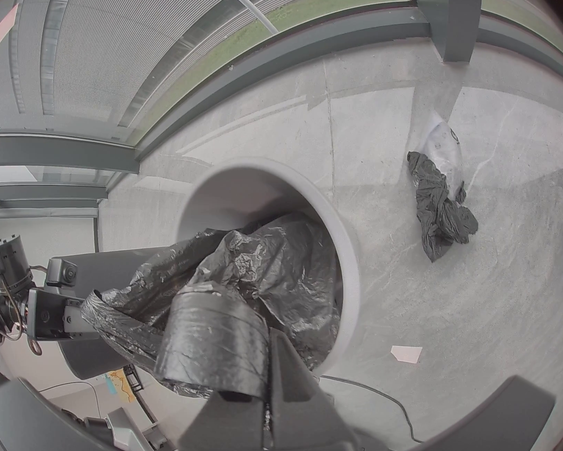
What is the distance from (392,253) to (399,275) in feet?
0.131

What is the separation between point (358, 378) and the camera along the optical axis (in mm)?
303

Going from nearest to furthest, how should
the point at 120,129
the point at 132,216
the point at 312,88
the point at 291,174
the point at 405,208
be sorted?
the point at 291,174 < the point at 405,208 < the point at 312,88 < the point at 120,129 < the point at 132,216

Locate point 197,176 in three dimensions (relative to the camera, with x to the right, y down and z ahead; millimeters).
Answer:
(-285, -172, 565)

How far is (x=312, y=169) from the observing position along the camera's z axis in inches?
14.38

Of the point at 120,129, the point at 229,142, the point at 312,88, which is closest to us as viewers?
the point at 312,88

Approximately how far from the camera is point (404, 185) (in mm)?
280

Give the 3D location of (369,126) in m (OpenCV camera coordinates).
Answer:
(0.171, -0.190, 0.304)

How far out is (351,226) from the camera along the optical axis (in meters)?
0.330

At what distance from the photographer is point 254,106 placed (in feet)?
1.440

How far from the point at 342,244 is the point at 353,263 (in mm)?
14

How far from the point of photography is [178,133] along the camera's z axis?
649 mm

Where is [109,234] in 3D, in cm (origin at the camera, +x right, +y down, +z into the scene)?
(-203.0, 7.3, 157.0)

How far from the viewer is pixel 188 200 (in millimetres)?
192

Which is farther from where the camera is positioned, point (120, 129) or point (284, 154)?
point (120, 129)

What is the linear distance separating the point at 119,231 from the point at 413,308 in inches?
77.12

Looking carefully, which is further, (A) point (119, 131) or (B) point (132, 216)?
(B) point (132, 216)

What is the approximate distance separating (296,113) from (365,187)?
0.228 meters

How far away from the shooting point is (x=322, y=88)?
34.5 cm

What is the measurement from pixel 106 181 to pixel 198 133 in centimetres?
190.7

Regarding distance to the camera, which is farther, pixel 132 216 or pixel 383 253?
pixel 132 216

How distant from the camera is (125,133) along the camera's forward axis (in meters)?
0.700

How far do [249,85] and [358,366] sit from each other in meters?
0.769
